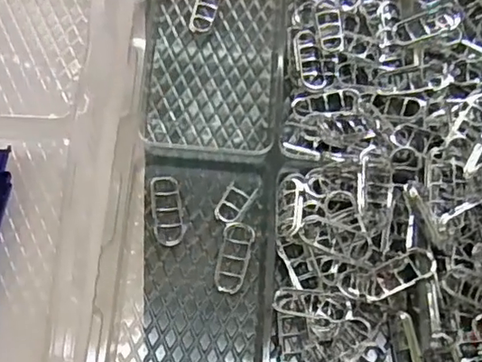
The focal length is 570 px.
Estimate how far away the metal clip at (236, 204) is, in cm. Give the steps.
Edges: (215, 219), (258, 187)
Real span ≈ 4.0 cm
Span in the image = √((258 − 215)² + (219 − 187)²) = 54 px
Depth = focal length × real span ÷ span in the image = 570 × 4.0 ÷ 54 = 42.2 cm
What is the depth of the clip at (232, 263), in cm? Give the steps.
Edges: (241, 222), (224, 294)
Real span ≈ 5.3 cm
Span in the image = √((241 − 224)² + (294 − 222)²) = 74 px
Depth = focal length × real span ÷ span in the image = 570 × 5.3 ÷ 74 = 40.8 cm
